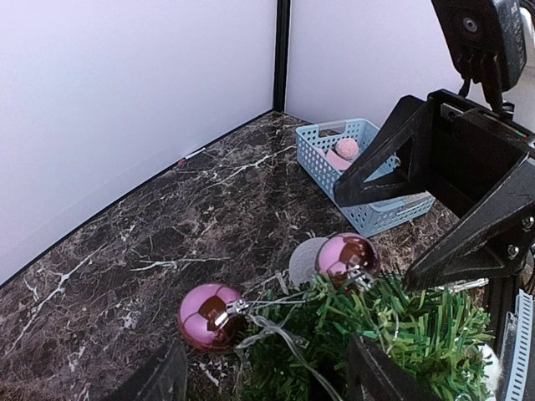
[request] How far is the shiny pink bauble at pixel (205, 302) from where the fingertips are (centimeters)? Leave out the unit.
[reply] 8.6
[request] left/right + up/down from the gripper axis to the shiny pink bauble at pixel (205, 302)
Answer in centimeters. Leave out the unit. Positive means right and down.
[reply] -3.7, 4.0
